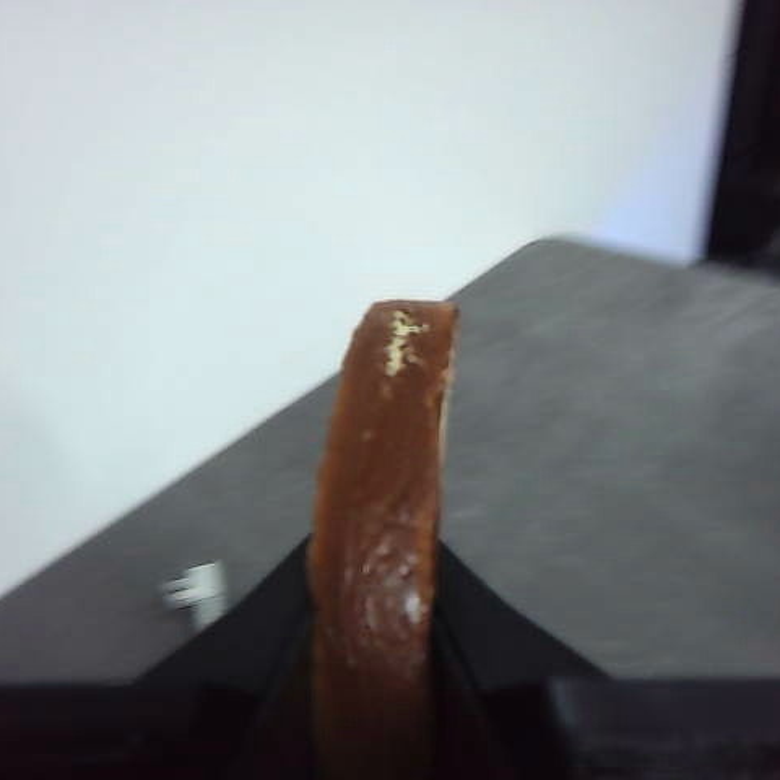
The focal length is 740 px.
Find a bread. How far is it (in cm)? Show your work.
Position in the image: (381, 488)
Edge pixels: (312, 536), (435, 544)
Size in pixels = sqrt((435 - 312)**2 + (544 - 536)**2) = 123 px
True size ~ 1.6 cm
Distance = focal length * true size / size in pixels = 740 * 1.6 / 123 = 9.6 cm
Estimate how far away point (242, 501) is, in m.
0.735
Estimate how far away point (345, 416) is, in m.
0.098
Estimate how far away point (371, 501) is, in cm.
9.2
